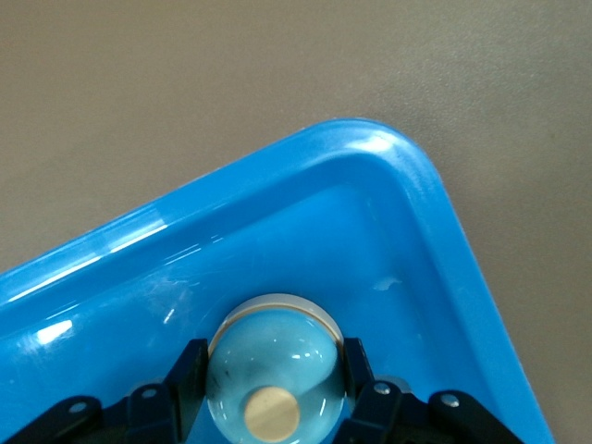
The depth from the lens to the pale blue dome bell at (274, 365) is 0.130 metres.
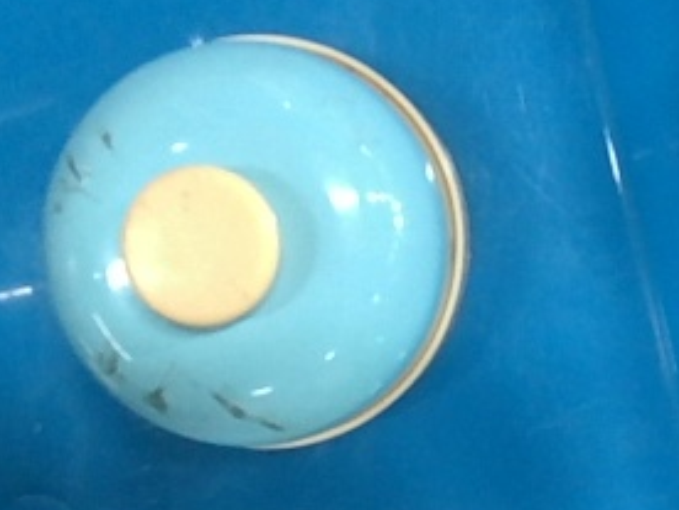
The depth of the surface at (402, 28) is 0.159 metres.
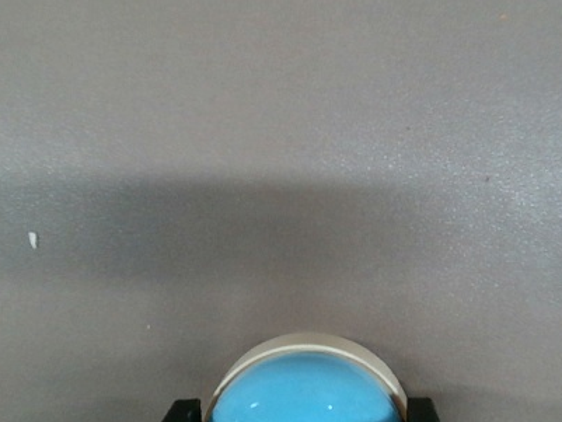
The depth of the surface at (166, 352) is 0.169 metres.
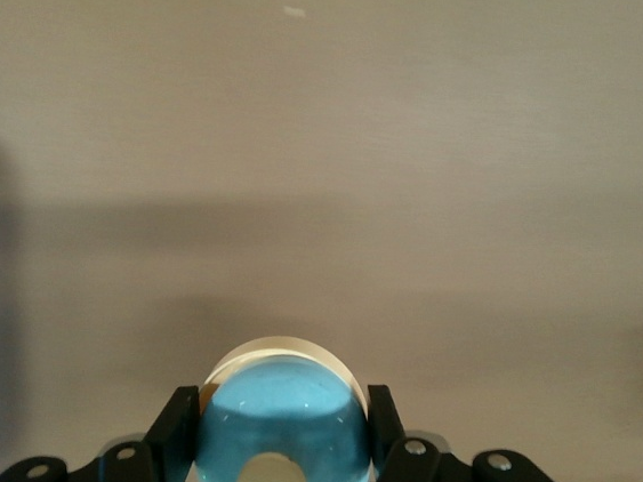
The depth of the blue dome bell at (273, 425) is 0.127 metres.
